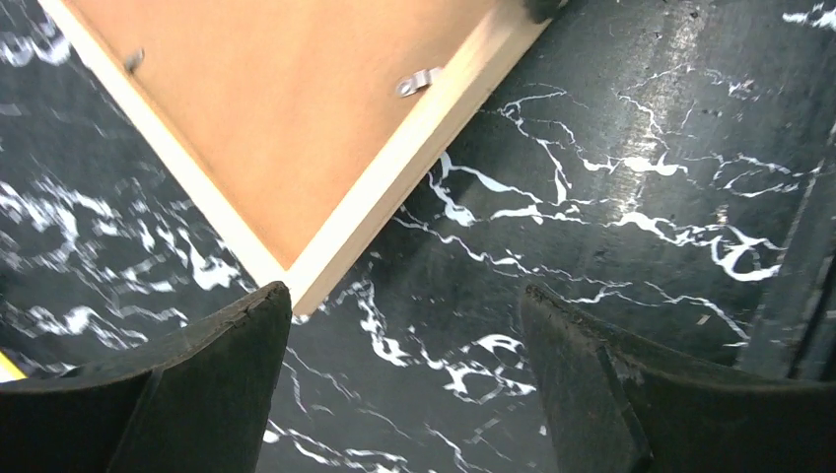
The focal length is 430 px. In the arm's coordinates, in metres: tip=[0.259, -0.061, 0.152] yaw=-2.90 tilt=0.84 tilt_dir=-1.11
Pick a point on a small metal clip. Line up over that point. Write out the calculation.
Small metal clip: at (410, 86)
Where the gripper would land: (455, 254)
Offset right in the picture ≈ -0.010 m
Offset up in the picture ≈ 0.086 m
Picture right, in the arm's axes = (cos(yaw), sin(yaw)) = (cos(-2.90), sin(-2.90)) = (-0.971, -0.239)
Picture up, in the arm's axes = (-sin(yaw), cos(yaw)) = (0.239, -0.971)
Move = offset right × picture right + offset up × picture up = -0.010 × (-0.971, -0.239) + 0.086 × (0.239, -0.971) = (0.030, -0.081) m
Target = tip + move = (0.259, -0.061) + (0.030, -0.081) = (0.289, -0.142) m
Length of the move = √(0.030² + (-0.081)²) = 0.086 m
Lined up already (within 0.02 m)? 0.086 ≥ 0.02, so no
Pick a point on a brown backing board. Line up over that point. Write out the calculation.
Brown backing board: at (268, 76)
Where the gripper would land: (455, 254)
Offset right in the picture ≈ -0.093 m
Offset up in the picture ≈ 0.101 m
Picture right, in the arm's axes = (cos(yaw), sin(yaw)) = (cos(-2.90), sin(-2.90)) = (-0.971, -0.239)
Picture up, in the arm's axes = (-sin(yaw), cos(yaw)) = (0.239, -0.971)
Move = offset right × picture right + offset up × picture up = -0.093 × (-0.971, -0.239) + 0.101 × (0.239, -0.971) = (0.114, -0.076) m
Target = tip + move = (0.259, -0.061) + (0.114, -0.076) = (0.373, -0.137) m
Length of the move = √(0.114² + (-0.076)²) = 0.137 m
Lined up already (within 0.02 m)? 0.137 ≥ 0.02, so no
